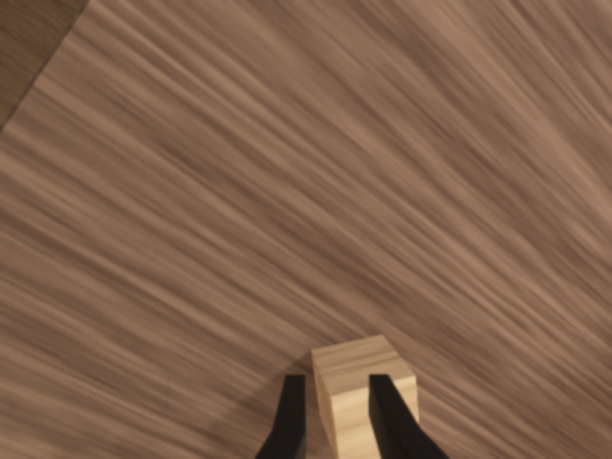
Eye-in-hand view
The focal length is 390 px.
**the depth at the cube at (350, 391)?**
0.141 m

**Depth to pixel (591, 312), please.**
0.199 m

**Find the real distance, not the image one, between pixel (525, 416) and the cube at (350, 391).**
0.124 m

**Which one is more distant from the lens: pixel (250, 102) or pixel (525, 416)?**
Pixel (525, 416)

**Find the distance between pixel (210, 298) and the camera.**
0.158 m

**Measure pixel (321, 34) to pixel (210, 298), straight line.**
0.110 m

